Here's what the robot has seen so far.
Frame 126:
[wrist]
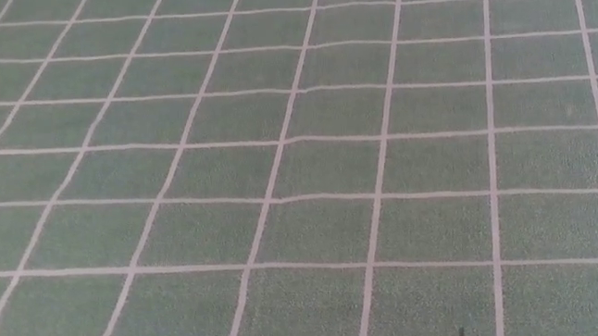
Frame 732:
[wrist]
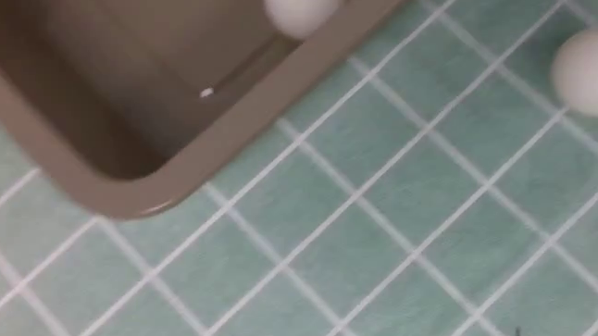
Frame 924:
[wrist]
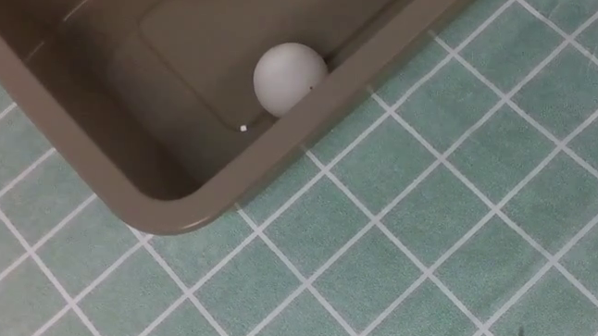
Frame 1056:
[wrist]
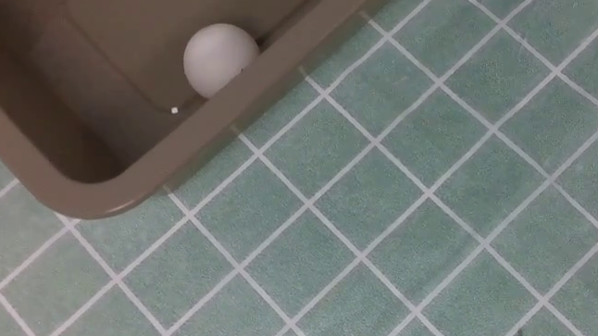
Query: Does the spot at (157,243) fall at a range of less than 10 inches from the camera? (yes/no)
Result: No
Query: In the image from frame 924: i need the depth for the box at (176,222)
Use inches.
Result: ~13.6 inches
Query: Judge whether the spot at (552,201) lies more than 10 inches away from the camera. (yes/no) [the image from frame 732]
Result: Yes
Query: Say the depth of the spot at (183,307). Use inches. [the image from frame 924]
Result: ~16.8 inches
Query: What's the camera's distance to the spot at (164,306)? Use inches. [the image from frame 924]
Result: ~16.9 inches
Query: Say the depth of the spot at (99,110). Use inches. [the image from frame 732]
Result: ~15.9 inches
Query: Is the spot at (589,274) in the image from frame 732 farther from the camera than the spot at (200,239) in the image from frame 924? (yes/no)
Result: No
